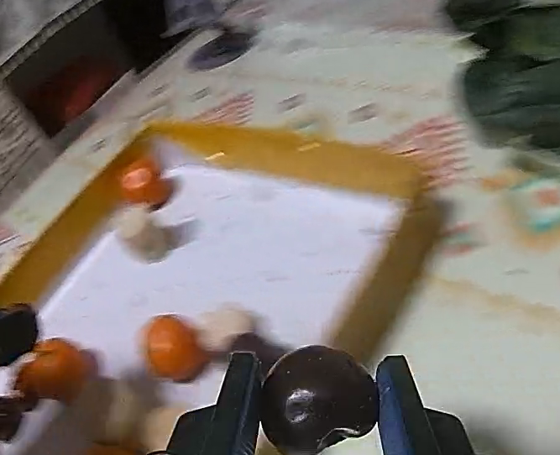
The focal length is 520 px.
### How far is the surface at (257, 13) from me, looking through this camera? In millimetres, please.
About 580 millimetres.

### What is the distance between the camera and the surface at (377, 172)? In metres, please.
About 0.273 metres.

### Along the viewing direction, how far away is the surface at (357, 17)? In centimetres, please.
About 45.9 centimetres.

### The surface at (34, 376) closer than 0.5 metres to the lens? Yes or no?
Yes.

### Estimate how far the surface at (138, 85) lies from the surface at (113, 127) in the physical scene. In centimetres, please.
About 8.2 centimetres.

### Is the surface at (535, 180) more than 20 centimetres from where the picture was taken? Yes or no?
Yes.

